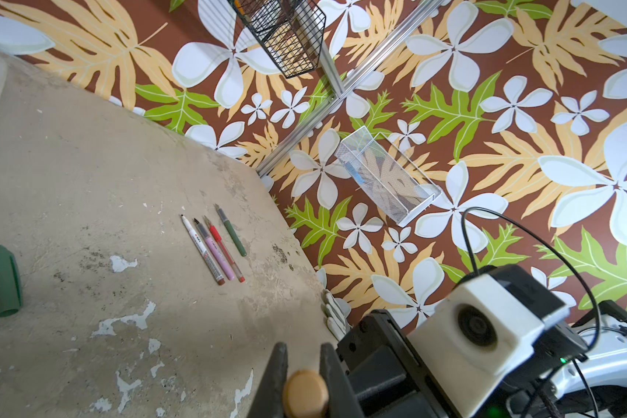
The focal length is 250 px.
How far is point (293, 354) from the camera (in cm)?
44.6
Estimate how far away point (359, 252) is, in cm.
78.3
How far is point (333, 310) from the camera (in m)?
0.67
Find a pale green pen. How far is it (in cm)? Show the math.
Position in the image: (221, 213)
Endpoints: (216, 204), (245, 255)
Span in pixels = sqrt((245 - 216)^2 + (255 - 204)^2) = 59 px
True span: about 12.5 cm
Distance = focal length * true span / span in pixels = 250 * 12.5 / 59 = 53.0 cm
